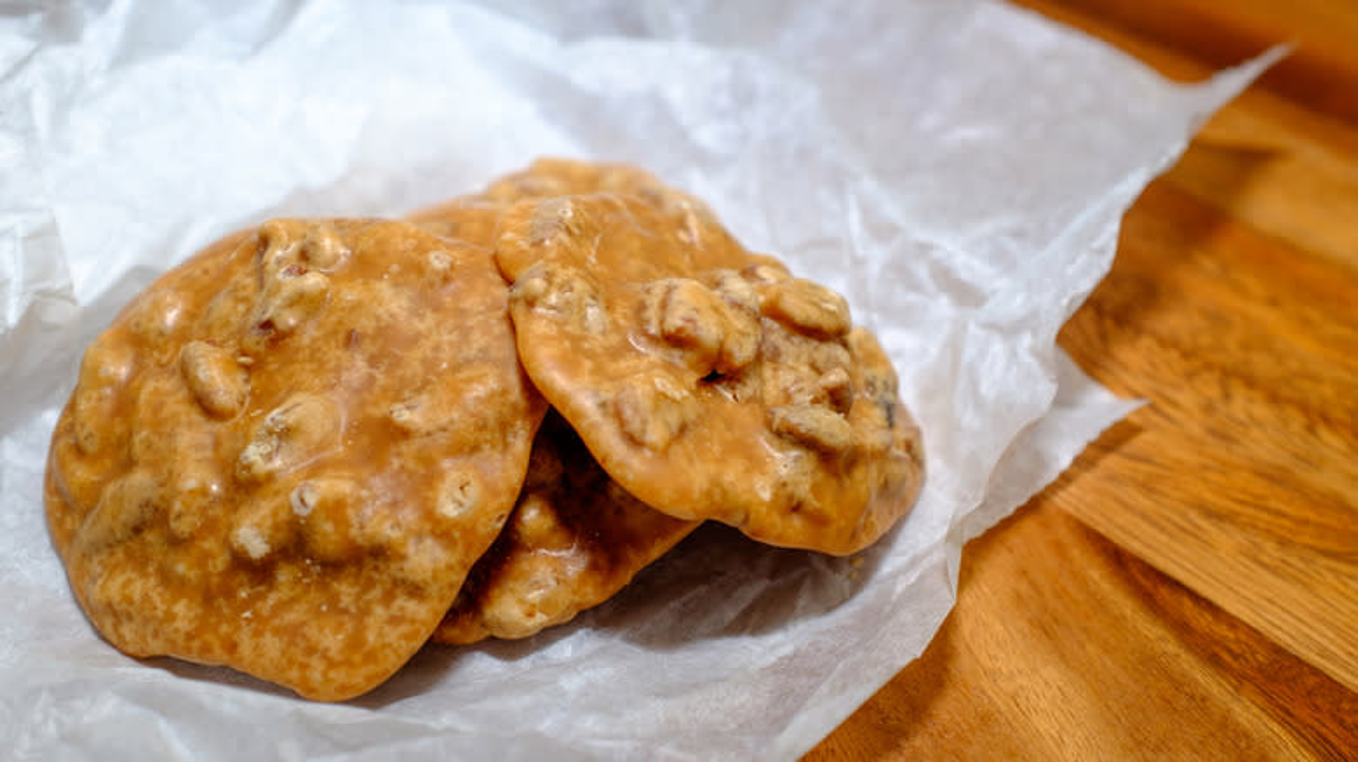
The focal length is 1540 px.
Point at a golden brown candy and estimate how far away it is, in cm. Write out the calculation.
Position in the image: (293, 453)
Edge pixels: (98, 627), (495, 272)
Apparent size = sqrt((495 - 98)^2 + (627 - 272)^2) = 533 px
Actual size ≈ 7.3 cm
Distance from the camera = focal length * actual size / apparent size = 1540 * 7.3 / 533 = 21.1 cm
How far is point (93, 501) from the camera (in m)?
0.222
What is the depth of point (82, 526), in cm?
22.2
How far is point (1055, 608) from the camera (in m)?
0.235
